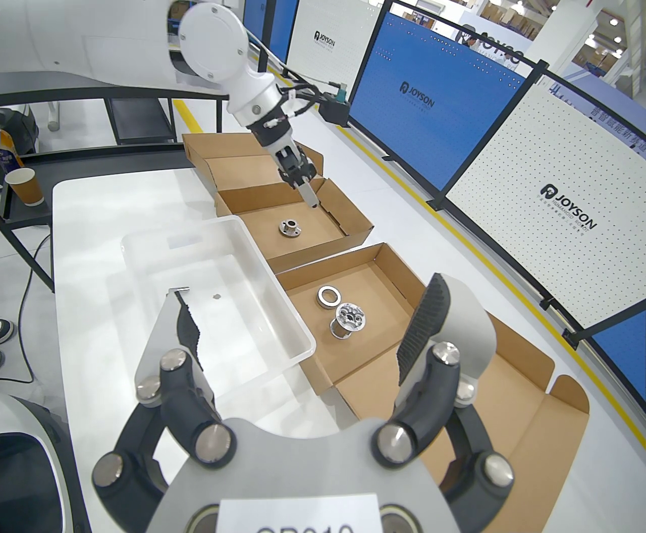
* **the desk located at x=86, y=244 distance from viewpoint:** 43 cm
* **pixel x=68, y=295 depth (from camera):** 37 cm
* **depth of pixel x=140, y=155:** 138 cm
* **pixel x=529, y=499/pixel x=326, y=300 farther from lens:** Pixel x=326, y=300
* **pixel x=148, y=372/pixel x=172, y=260 farther from lens:** Pixel x=172, y=260
* **distance camera to pixel x=478, y=107:** 149 cm
* **the desk located at x=86, y=244 → pixel x=529, y=499 length:** 76 cm
